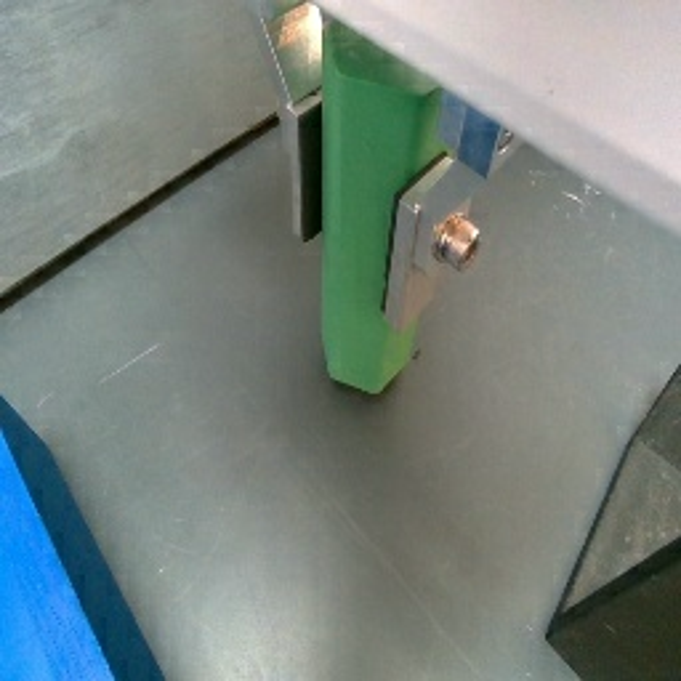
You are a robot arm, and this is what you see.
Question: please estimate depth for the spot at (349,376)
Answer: ~185 mm

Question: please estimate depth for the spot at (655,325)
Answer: ~207 mm

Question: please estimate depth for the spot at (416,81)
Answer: ~107 mm

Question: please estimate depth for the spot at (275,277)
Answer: ~221 mm

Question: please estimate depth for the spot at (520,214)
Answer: ~246 mm

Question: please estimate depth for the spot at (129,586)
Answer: ~150 mm

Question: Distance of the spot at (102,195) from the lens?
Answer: ~227 mm

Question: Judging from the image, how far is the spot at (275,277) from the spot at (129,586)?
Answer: ~125 mm

